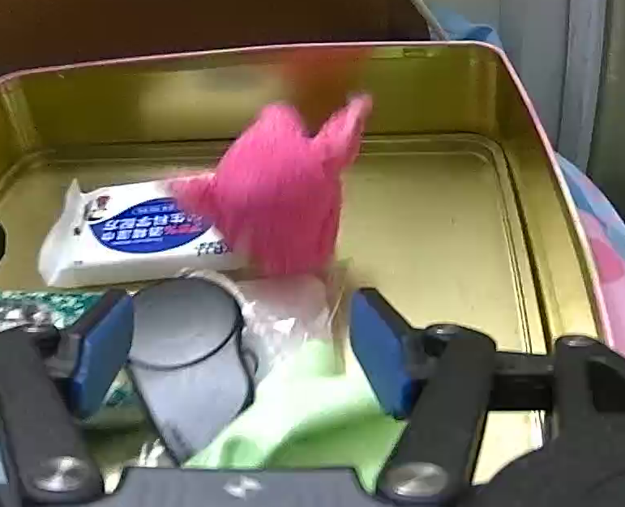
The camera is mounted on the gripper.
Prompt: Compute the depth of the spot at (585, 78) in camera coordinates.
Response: 45.2 cm

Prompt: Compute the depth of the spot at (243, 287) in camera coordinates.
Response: 25.1 cm

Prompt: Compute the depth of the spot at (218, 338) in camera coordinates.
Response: 21.3 cm

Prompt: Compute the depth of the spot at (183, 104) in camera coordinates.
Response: 34.8 cm

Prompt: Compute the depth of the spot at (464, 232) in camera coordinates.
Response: 29.2 cm

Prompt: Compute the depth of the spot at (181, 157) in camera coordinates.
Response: 35.4 cm

